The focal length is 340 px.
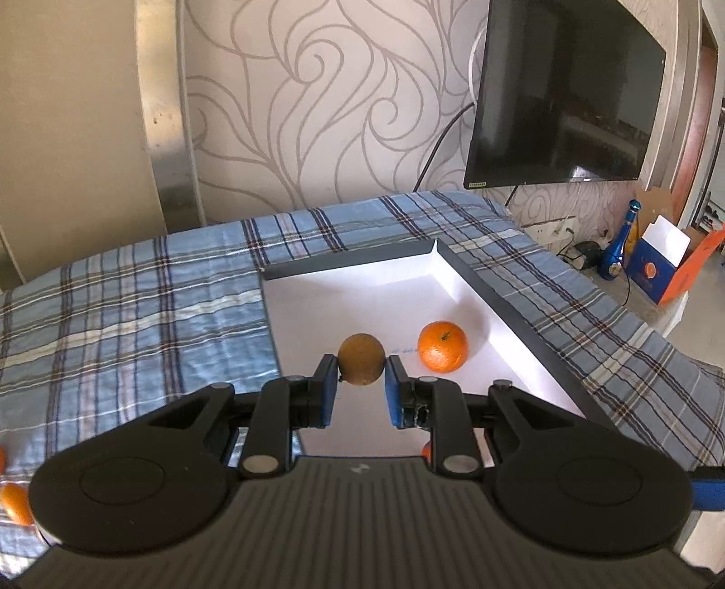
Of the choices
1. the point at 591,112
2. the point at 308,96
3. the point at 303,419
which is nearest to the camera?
the point at 303,419

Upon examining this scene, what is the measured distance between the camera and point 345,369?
146mm

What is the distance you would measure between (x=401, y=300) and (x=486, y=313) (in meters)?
0.077

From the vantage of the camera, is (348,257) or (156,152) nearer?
(348,257)

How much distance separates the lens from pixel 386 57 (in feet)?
1.479

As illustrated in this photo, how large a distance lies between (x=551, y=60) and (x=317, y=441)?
2.312 ft

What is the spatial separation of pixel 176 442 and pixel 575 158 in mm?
896

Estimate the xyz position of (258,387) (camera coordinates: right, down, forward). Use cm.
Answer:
(-7.4, 7.3, 22.6)

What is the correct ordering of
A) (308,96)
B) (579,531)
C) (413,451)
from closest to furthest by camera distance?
(579,531) → (413,451) → (308,96)

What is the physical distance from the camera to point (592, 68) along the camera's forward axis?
51.1 centimetres

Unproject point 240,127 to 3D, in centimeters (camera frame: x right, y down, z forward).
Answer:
(-17.6, -22.8, 43.1)

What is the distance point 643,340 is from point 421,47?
53.4 cm

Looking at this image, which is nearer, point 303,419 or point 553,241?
point 303,419

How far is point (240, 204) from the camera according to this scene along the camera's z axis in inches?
19.85

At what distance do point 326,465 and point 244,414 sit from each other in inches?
1.47

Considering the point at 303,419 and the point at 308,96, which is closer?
the point at 303,419

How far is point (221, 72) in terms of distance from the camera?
0.369m

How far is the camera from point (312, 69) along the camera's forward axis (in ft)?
1.381

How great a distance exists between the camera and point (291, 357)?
0.243 metres

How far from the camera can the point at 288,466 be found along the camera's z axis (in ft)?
0.200

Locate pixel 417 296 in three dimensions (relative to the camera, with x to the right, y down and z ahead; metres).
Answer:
(0.050, 0.010, 0.307)

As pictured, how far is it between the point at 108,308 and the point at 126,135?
222 mm

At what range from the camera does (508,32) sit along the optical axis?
15.82 inches
